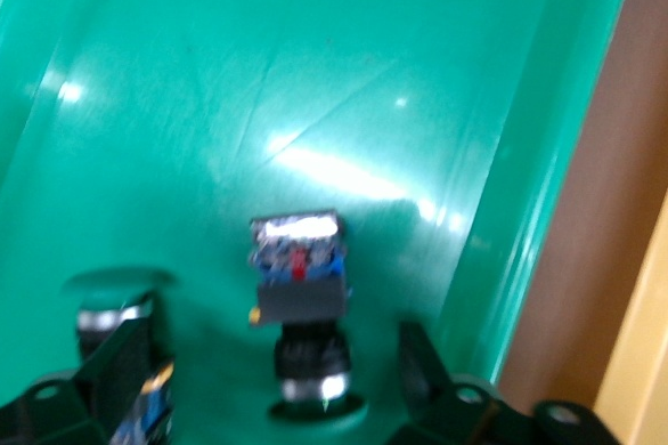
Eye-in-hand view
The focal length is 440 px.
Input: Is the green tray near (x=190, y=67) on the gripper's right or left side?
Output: Left, I think.
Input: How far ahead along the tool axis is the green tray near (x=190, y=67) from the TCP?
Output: Still 5.5 centimeters.
